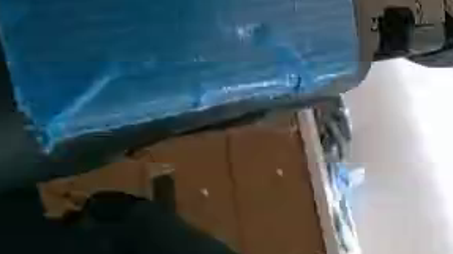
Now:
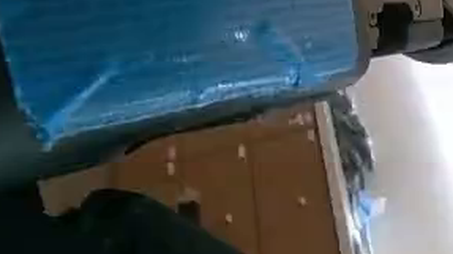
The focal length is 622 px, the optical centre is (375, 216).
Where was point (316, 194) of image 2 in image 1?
[293, 165]
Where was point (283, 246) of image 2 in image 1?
[261, 219]
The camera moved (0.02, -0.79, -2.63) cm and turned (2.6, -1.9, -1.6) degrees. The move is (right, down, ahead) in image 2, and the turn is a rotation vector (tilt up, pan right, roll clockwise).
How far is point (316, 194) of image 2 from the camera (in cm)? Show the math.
Match in image 1: (293, 165)
Lens distortion: small
Without the rotation = (293, 165) rotated by (-2.6, 1.9, 1.6) degrees = (315, 192)
Disparity in y = 192 - 194 = -2 px, too small to triangulate
Estimated depth ≈ 224.1 cm
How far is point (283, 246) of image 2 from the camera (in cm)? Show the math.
Match in image 1: (261, 219)
Lens distortion: small
Without the rotation = (261, 219) rotated by (-2.6, 1.9, 1.6) degrees = (282, 244)
Disparity in y = 244 - 246 = -2 px, too small to triangulate
Estimated depth ≈ 213.0 cm
